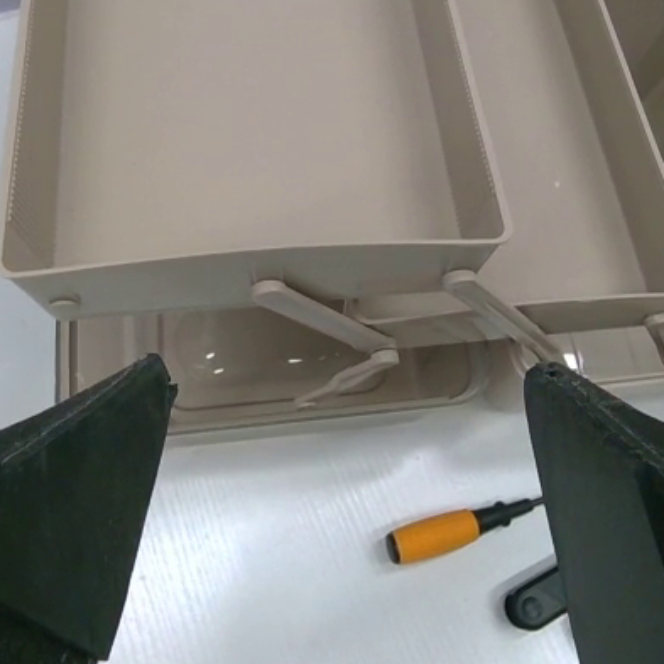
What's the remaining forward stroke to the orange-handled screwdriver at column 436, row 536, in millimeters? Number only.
60

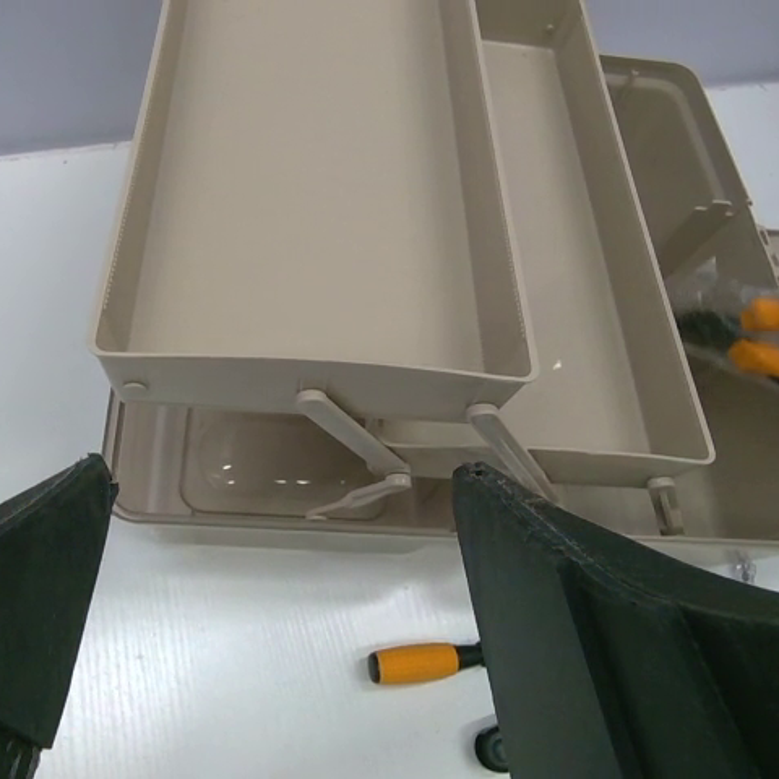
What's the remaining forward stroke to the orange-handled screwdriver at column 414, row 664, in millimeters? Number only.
43

